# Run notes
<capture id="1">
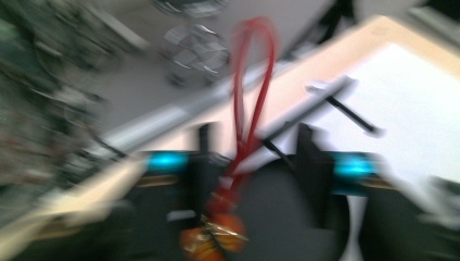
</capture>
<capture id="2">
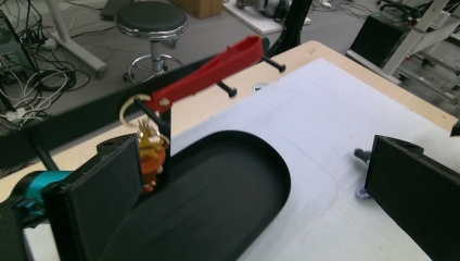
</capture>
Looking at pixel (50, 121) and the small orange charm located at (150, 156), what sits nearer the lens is pixel (50, 121).
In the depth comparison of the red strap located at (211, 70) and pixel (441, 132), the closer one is the red strap located at (211, 70).
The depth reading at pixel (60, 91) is 4ft.
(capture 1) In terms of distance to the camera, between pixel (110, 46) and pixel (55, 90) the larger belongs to pixel (110, 46).
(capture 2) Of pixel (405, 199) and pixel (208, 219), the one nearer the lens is pixel (405, 199).
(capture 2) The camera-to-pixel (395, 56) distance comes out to 6ft.
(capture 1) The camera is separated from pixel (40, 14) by 4ft.
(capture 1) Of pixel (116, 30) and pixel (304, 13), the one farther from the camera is pixel (304, 13).
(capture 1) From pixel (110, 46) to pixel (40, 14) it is 1ft.
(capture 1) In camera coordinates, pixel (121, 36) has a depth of 4ft.
